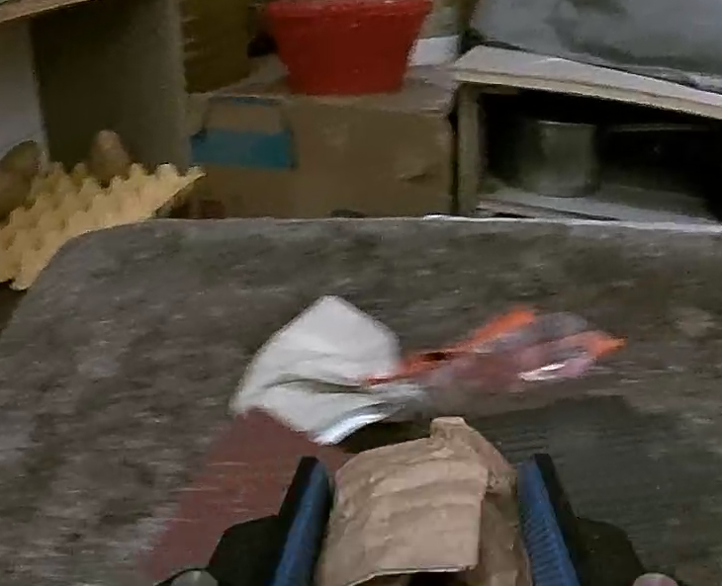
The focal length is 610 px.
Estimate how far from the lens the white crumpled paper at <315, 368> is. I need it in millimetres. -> 285 mm.
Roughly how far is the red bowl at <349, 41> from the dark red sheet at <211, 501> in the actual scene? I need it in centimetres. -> 64.9 cm.
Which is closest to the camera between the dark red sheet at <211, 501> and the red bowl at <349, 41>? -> The dark red sheet.
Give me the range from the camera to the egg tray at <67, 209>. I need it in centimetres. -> 68.6 cm.
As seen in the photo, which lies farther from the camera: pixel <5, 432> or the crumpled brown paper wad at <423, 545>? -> Pixel <5, 432>.
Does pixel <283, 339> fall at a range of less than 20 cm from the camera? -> Nope.
